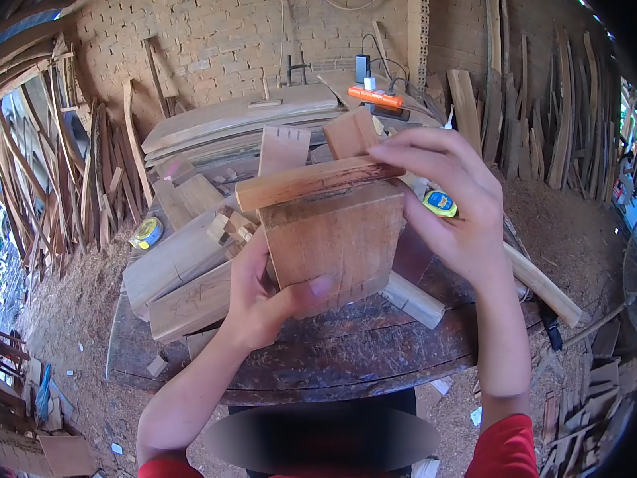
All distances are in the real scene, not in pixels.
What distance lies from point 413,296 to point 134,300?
41.4 cm

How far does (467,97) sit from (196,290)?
2594 mm

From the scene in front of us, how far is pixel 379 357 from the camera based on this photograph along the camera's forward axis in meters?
0.286

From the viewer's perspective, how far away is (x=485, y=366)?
23.2 cm

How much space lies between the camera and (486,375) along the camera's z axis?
0.234 meters

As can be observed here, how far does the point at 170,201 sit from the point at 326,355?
41.9 centimetres

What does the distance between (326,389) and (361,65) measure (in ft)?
3.449

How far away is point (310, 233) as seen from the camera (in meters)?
0.157

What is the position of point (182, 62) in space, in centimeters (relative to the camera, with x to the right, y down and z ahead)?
(-105.0, -141.5, 134.0)

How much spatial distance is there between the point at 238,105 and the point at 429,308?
2.911ft

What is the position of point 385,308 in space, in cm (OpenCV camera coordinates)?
(9.5, 9.8, 32.8)

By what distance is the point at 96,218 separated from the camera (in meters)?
1.418

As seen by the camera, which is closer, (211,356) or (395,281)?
(211,356)

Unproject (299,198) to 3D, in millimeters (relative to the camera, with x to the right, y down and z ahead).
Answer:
(-13, -27, 165)

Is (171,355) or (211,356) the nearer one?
(211,356)

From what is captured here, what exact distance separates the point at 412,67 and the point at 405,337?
2.136m

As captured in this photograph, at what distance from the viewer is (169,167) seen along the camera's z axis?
1.729ft

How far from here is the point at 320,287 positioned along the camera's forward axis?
0.603 ft

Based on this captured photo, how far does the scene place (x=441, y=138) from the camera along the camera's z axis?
14.1 centimetres

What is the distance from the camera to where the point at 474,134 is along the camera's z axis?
1773mm
